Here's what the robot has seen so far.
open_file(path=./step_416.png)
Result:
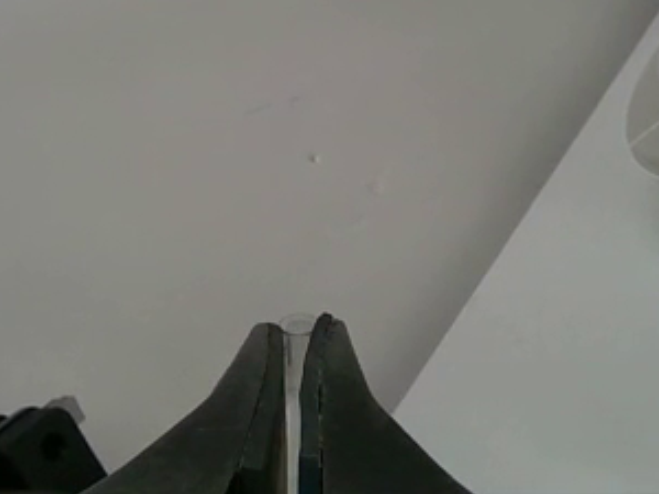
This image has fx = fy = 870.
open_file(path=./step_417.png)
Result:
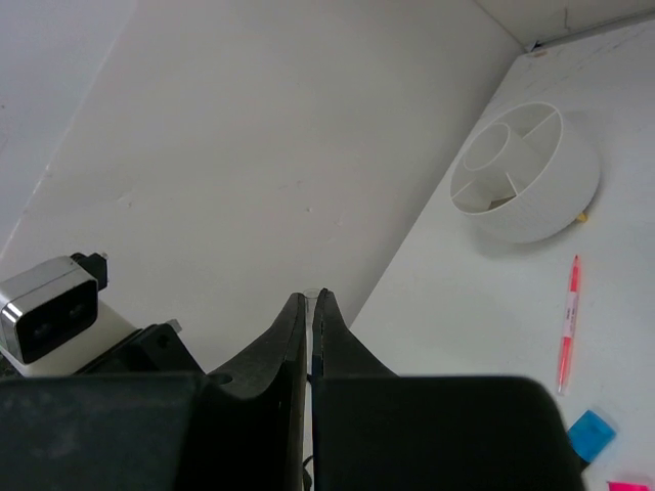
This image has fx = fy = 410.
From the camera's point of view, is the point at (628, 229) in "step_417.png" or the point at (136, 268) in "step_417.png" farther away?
the point at (136, 268) in "step_417.png"

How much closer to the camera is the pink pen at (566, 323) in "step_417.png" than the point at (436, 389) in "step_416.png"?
31.1 cm

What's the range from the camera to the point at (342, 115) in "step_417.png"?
68.8 cm

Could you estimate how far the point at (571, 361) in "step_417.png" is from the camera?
37.6 cm

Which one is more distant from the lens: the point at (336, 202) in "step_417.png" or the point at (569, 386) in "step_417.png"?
the point at (336, 202) in "step_417.png"

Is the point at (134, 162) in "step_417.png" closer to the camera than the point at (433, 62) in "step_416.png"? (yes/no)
yes

